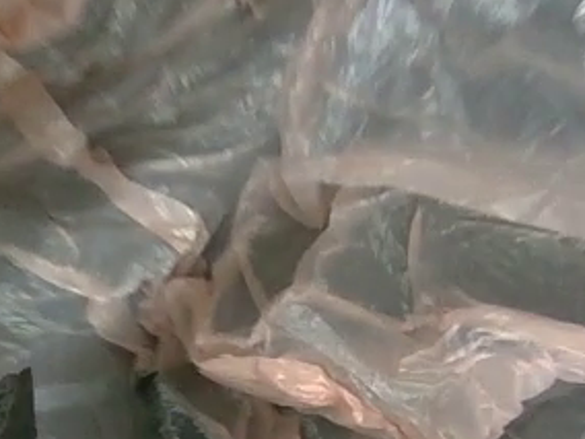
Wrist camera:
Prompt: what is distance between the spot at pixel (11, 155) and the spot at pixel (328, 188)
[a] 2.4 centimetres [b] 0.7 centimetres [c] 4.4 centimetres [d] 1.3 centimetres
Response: c

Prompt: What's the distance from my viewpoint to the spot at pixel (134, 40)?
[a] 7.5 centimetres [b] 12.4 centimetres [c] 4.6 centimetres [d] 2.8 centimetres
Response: b

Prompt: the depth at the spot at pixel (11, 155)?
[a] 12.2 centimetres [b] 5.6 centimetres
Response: a

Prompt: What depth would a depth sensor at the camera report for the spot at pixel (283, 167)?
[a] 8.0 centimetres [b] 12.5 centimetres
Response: b

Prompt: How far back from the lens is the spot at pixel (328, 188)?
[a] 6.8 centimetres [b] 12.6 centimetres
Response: b

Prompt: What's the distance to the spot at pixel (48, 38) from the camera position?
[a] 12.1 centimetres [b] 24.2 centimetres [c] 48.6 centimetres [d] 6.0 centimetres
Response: a

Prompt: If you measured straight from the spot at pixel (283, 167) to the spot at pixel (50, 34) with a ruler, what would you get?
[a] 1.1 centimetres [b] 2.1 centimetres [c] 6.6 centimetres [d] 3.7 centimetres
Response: d

